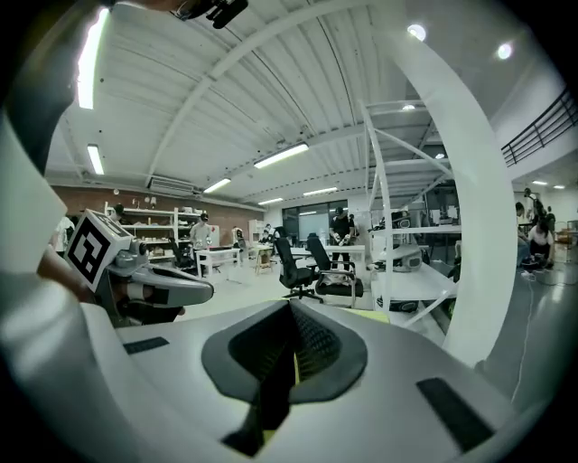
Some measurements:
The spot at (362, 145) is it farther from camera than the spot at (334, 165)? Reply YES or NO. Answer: NO.
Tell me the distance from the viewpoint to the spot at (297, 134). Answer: 2.23 meters.
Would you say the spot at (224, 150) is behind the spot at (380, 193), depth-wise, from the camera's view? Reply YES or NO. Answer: YES.
